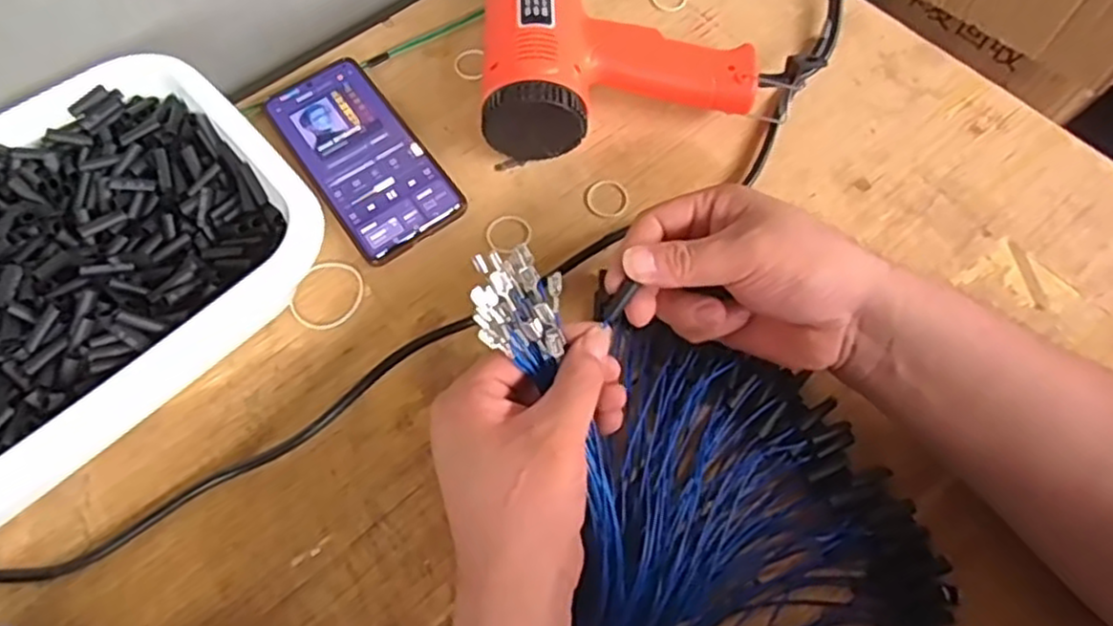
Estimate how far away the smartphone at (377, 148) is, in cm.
51.4
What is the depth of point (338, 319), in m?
0.46
